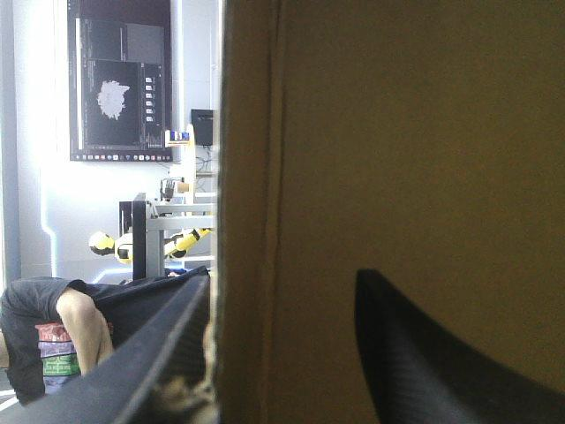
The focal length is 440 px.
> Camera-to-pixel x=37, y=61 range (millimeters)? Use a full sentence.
The camera sees pixel x=37, y=61 at a depth of 4335 millimeters.
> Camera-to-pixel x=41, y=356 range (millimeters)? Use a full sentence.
The camera sees pixel x=41, y=356 at a depth of 1163 millimeters.
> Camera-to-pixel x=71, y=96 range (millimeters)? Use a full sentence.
The camera sees pixel x=71, y=96 at a depth of 4442 millimeters.
